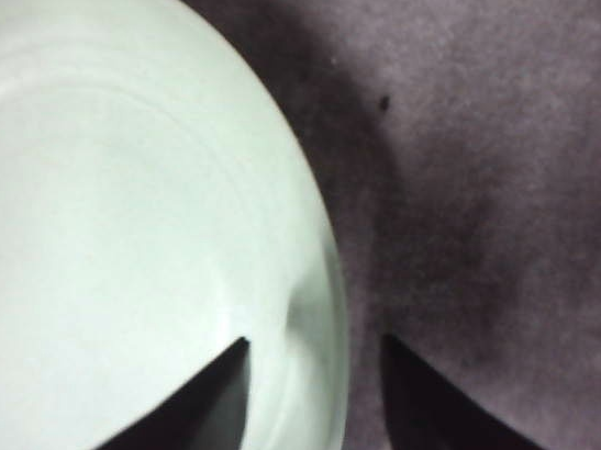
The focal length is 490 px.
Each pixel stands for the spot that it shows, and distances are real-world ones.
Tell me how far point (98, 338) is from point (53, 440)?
0.139ft

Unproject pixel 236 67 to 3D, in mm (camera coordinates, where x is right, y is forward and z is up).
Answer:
(-14, 114, 36)

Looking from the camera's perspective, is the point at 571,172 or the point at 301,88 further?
the point at 301,88

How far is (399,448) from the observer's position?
102 mm

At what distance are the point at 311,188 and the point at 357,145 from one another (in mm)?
29

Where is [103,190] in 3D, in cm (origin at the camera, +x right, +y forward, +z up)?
(-6.1, 15.7, 1.1)

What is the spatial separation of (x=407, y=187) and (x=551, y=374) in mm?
57

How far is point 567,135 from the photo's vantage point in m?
0.113

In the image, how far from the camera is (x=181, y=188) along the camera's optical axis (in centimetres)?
14.7

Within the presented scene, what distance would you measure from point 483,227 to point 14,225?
0.149 metres

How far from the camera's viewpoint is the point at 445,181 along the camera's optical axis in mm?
123

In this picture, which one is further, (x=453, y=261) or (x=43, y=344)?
(x=43, y=344)

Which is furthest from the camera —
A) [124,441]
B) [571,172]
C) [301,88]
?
[301,88]

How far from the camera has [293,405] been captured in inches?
5.16

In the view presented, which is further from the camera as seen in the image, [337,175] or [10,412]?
[10,412]

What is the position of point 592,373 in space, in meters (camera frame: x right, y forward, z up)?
(0.068, 0.113, -0.035)

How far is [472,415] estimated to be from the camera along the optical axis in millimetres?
82

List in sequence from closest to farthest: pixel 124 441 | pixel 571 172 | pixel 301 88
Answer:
pixel 124 441 < pixel 571 172 < pixel 301 88

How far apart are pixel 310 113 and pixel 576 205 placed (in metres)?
0.070

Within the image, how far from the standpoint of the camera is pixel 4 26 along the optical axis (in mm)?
151

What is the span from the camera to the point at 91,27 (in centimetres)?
14.4

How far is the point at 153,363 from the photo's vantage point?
0.504 ft

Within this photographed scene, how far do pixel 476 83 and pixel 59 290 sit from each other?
0.141 metres
